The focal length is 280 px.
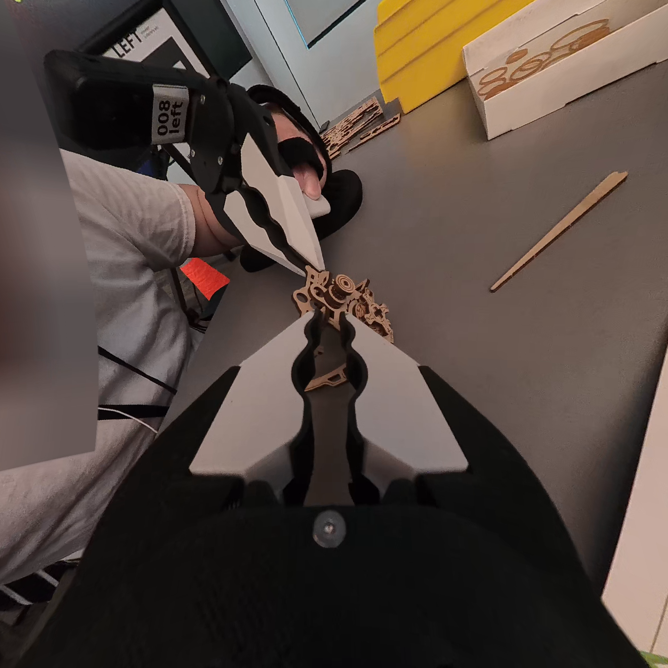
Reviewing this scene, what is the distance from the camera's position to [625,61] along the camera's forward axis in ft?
0.68

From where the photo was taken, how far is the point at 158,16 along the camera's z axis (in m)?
0.62

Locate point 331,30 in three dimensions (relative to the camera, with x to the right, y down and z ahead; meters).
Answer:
(-0.019, -2.184, 2.014)

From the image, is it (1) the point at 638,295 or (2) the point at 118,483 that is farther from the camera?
(2) the point at 118,483

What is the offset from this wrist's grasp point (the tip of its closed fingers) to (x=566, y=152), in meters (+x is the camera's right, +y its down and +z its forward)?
(0.172, -0.120, 0.052)

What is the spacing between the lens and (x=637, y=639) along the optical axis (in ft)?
0.25

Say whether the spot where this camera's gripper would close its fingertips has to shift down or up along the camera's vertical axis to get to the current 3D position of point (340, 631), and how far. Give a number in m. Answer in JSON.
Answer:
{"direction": "down", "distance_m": 0.055}

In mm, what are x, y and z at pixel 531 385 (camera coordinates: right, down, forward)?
(94, 25, 134)

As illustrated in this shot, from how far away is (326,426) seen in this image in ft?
0.59

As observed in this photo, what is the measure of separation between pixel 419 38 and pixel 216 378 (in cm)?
45.8

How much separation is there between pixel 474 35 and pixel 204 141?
1.171 feet

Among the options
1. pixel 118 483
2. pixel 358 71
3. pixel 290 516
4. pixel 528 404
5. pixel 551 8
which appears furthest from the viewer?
pixel 358 71

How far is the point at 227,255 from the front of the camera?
2287 millimetres

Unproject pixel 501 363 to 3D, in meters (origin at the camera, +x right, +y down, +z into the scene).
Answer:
(0.087, 0.016, 0.147)

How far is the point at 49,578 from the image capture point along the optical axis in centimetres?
42.8

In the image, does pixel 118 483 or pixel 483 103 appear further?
pixel 118 483

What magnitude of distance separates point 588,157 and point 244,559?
0.29 metres

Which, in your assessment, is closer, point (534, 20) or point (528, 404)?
point (528, 404)

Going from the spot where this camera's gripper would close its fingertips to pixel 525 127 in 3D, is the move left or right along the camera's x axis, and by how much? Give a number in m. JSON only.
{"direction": "right", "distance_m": 0.170}

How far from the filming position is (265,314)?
298 mm

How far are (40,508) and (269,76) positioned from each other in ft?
9.51

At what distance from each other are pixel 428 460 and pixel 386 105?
1.940 feet

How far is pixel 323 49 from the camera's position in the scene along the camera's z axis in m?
2.08

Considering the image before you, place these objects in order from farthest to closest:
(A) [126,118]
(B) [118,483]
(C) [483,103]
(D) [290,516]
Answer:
(B) [118,483], (C) [483,103], (A) [126,118], (D) [290,516]

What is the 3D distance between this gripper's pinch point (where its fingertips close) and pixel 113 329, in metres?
0.27

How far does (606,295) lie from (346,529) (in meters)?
0.17

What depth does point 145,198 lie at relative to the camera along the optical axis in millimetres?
368
